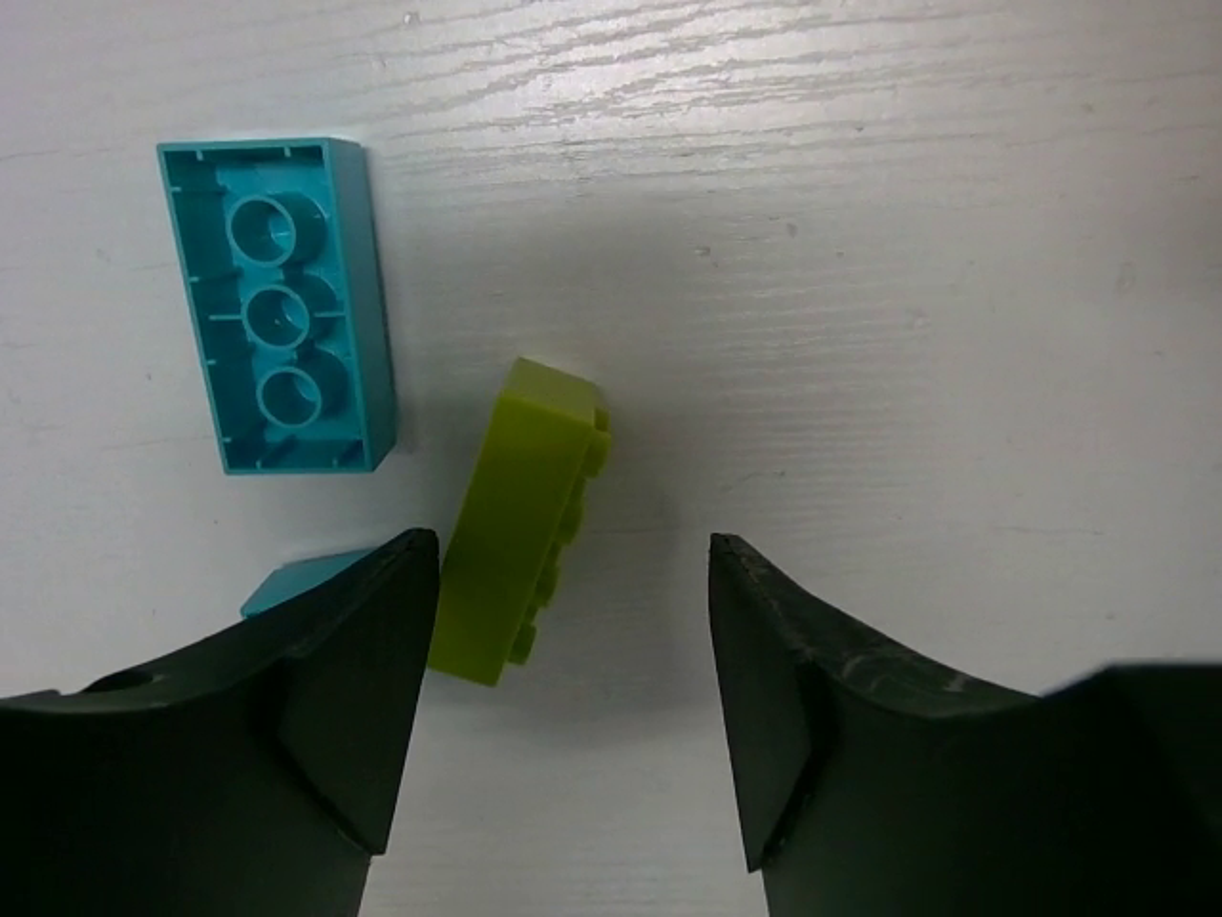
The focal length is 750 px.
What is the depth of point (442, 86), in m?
0.149
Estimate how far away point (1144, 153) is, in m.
0.151
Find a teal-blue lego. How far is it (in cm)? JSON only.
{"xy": [273, 214], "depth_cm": 14.3}
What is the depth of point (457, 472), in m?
0.178
